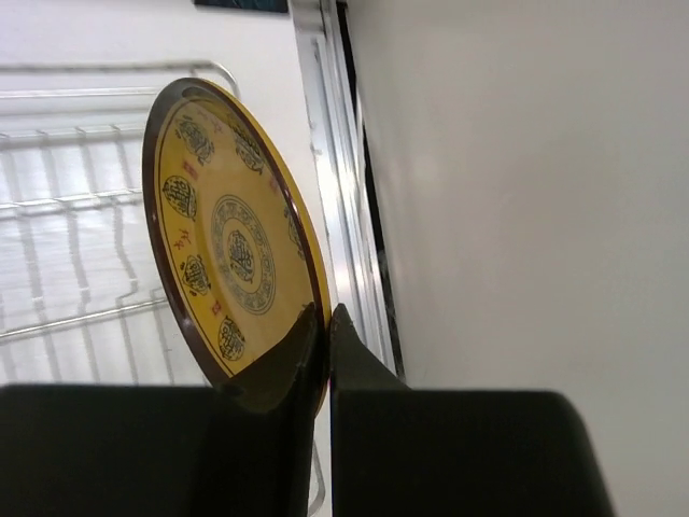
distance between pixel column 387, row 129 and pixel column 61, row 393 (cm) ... 55
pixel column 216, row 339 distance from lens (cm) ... 22
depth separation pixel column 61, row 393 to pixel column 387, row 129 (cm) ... 51
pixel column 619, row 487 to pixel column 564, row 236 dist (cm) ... 20
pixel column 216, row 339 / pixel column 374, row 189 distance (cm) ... 41
